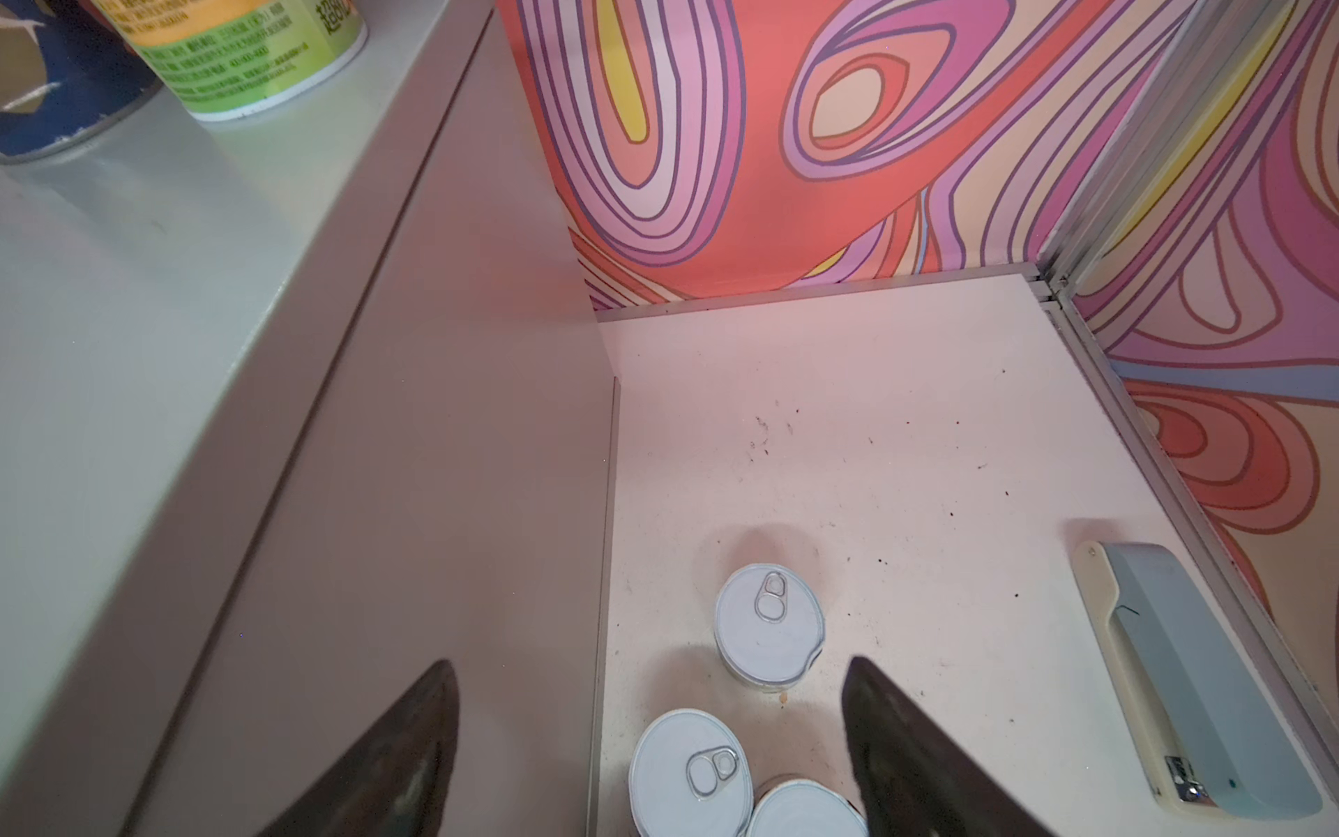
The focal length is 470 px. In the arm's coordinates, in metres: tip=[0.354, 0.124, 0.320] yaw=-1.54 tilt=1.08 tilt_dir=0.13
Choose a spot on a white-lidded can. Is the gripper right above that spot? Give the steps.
White-lidded can: pixel (690, 782)
Spot straight below the gripper: (705, 738)
Gap right in the picture ≈ -0.011 m
Gap up in the picture ≈ -0.022 m
Picture right, in the arm's axes = (cos(yaw), sin(yaw)) = (cos(-1.54), sin(-1.54)) = (0.031, -1.000)
Picture up, in the arm's axes = (-sin(yaw), cos(yaw)) = (1.000, 0.031)
Move = gap right × picture right + gap up × picture up = -0.011 × (0.031, -1.000) + (-0.022) × (1.000, 0.031) = (-0.022, 0.010) m
Target = tip + move = (0.354, 0.124) + (-0.022, 0.010) = (0.332, 0.134) m
Length of the move = √((-0.022)² + 0.010²) = 0.024 m
Lined up (within 0.02 m)? 0.024 ≥ 0.02, so no
